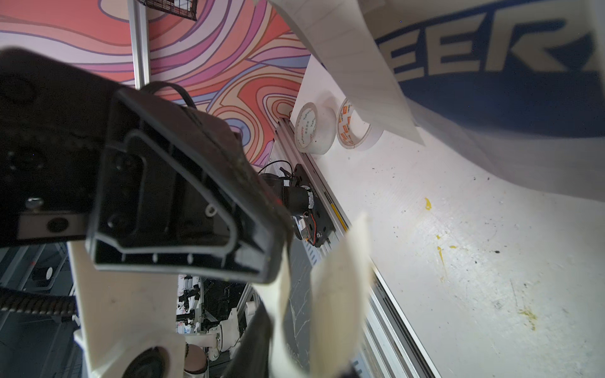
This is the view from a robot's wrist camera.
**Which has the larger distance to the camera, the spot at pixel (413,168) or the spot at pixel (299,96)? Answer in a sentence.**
Measured from the camera, the farther of the spot at pixel (413,168) and the spot at pixel (299,96) is the spot at pixel (299,96).

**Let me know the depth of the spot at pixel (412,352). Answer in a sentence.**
From the viewpoint of this photo, the spot at pixel (412,352) is 27.2cm away.

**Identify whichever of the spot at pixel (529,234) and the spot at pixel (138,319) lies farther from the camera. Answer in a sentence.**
Given the spot at pixel (529,234) and the spot at pixel (138,319), the farther one from the lens is the spot at pixel (529,234).

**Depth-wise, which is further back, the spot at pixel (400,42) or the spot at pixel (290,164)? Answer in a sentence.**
Of the spot at pixel (400,42) and the spot at pixel (290,164), the one with the larger depth is the spot at pixel (290,164).

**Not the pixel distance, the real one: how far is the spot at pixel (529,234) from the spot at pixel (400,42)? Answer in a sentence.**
The direct distance between the spot at pixel (529,234) and the spot at pixel (400,42) works out to 20.1cm.

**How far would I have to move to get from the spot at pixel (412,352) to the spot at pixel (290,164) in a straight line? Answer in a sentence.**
distance from the spot at pixel (412,352) to the spot at pixel (290,164) is roughly 44.8cm

